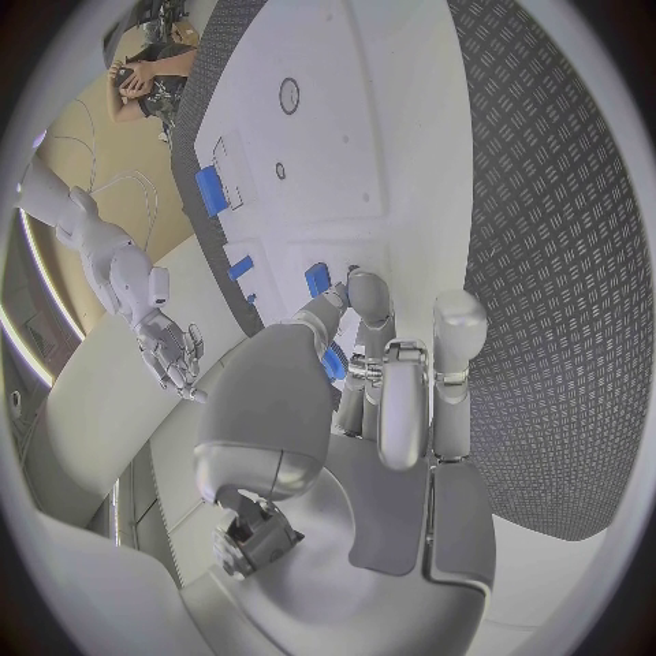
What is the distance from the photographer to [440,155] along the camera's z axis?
6.8 centimetres

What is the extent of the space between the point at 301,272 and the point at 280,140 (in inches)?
4.15

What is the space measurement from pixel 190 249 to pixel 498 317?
186.7cm

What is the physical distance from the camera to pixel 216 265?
0.49 metres

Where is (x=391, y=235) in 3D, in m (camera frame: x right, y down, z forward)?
(0.039, -0.048, 0.109)

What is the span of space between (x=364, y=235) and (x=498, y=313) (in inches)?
3.94

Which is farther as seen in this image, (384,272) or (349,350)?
(349,350)

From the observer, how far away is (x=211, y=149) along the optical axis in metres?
0.19

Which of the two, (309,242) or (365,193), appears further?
(309,242)

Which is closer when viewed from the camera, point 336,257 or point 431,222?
point 431,222

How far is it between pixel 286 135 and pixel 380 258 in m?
0.11

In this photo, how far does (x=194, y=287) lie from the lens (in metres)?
1.35

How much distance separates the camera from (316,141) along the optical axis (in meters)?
0.10

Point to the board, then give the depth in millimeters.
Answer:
[356, 123], 81 millimeters

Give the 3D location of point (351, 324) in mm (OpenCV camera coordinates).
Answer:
(21, -5, 187)

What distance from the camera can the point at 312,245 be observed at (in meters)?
0.16

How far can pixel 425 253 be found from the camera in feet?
0.33

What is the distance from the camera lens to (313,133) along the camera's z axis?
0.322 feet
